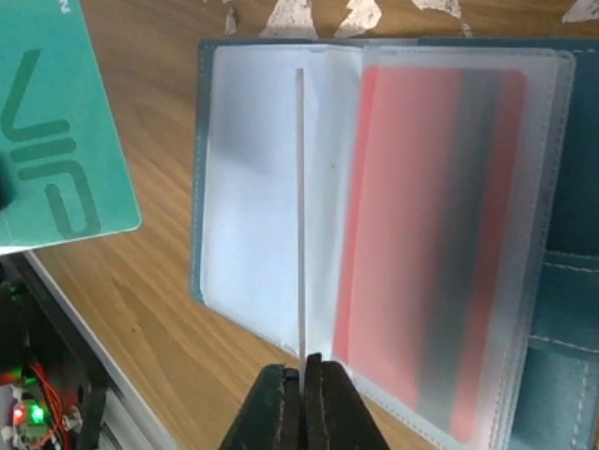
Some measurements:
**What's the distance between the red card at (417, 241) and the teal card at (9, 83)? Tell me briefly.**
Estimated: 12 cm.

**What's the distance between the spot at (52, 394) and the holder at (595, 285)? Tell me briefly.**
Estimated: 33 cm.

**What's the distance between the spot at (178, 318) and the spot at (184, 20)? Tell me briefly.**
Estimated: 13 cm.

